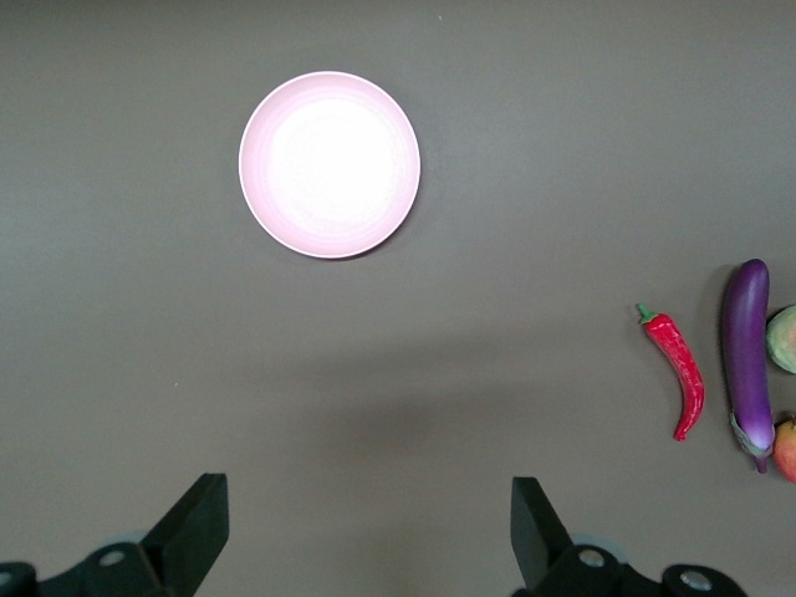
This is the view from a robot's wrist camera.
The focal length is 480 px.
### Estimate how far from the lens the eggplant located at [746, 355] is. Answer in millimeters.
About 530 millimeters.

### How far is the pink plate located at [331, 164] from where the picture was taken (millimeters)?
About 538 millimeters.

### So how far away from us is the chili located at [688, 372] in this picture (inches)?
About 21.3 inches.

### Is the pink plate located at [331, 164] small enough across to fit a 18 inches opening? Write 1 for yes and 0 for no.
1

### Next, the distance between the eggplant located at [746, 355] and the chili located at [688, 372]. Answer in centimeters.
About 6.3 centimeters.

